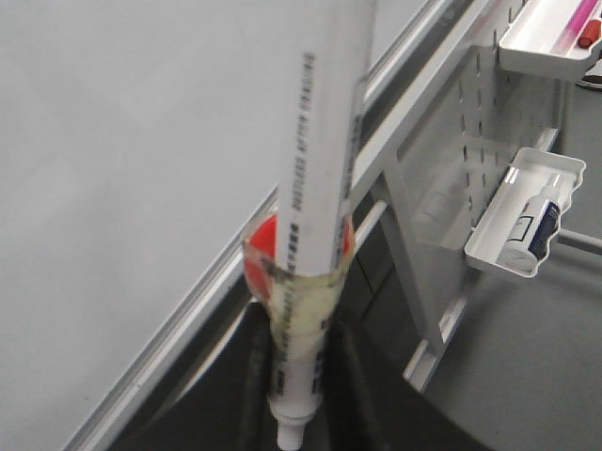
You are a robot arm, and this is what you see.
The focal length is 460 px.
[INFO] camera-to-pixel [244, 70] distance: 9 inches
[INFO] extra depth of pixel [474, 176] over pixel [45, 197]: 15 inches
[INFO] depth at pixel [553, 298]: 39 inches
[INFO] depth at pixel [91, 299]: 7 inches
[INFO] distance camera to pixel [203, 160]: 9 inches
